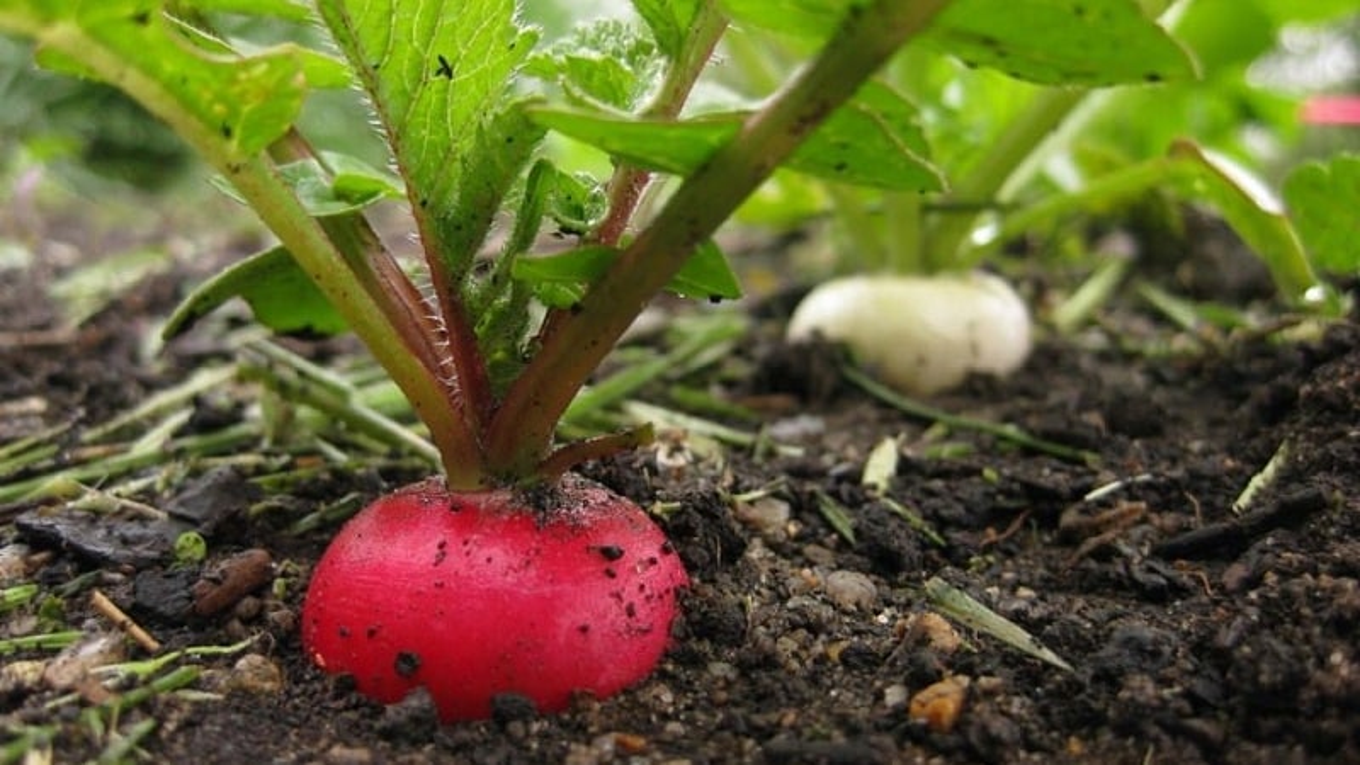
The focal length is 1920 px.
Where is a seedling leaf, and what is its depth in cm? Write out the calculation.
Location: (262, 296)
Opposite edges: (186, 298), (328, 301)
Span in the image = √((328 - 186)² + (301 - 298)²) = 142 px
True span ≈ 1.4 cm
Depth = focal length × true span / span in the image = 1920 × 1.4 / 142 = 18.9 cm
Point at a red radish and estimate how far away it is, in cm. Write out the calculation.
Location: (493, 595)
Opposite edges: (303, 609), (687, 582)
Span in the image = √((687 - 303)² + (609 - 582)²) = 385 px
True span ≈ 3.4 cm
Depth = focal length × true span / span in the image = 1920 × 3.4 / 385 = 17.0 cm
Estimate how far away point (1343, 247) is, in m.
0.204
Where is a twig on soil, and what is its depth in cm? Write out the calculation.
Location: (964, 420)
Opposite edges: (842, 369), (1093, 461)
Span in the image = √((1093 - 842)² + (461 - 369)²) = 267 px
True span ≈ 3.3 cm
Depth = focal length × true span / span in the image = 1920 × 3.3 / 267 = 23.7 cm
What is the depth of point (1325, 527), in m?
0.179
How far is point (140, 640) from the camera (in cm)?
17.3
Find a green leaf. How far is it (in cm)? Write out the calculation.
Location: (823, 155)
Opposite edges: (531, 114), (925, 148)
Span in the image = √((925 - 531)² + (148 - 114)²) = 395 px
True span ≈ 3.3 cm
Depth = focal length × true span / span in the image = 1920 × 3.3 / 395 = 16.0 cm
